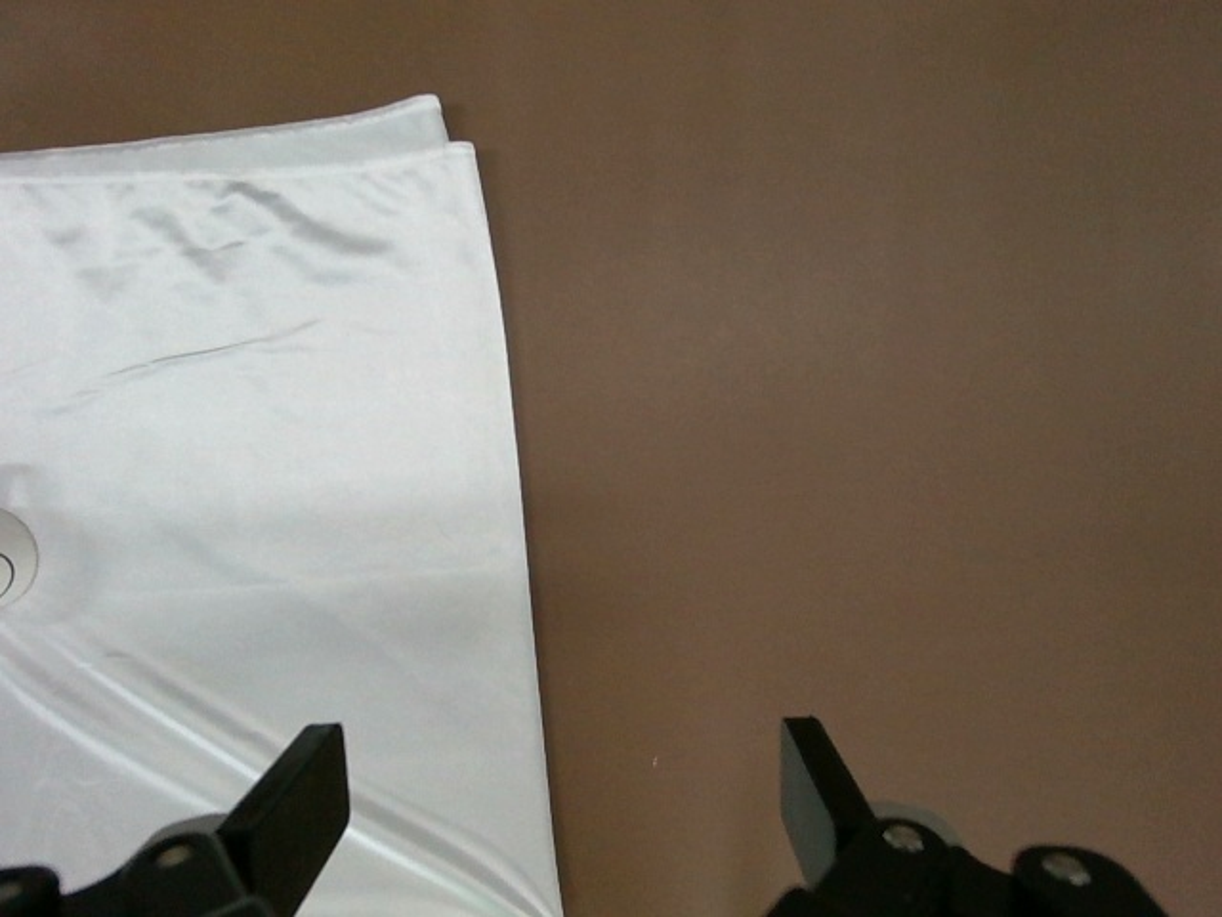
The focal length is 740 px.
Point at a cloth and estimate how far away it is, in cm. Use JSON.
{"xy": [260, 457], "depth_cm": 60.9}
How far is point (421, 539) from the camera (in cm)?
61.7
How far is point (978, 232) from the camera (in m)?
0.60
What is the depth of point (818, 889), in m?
0.09
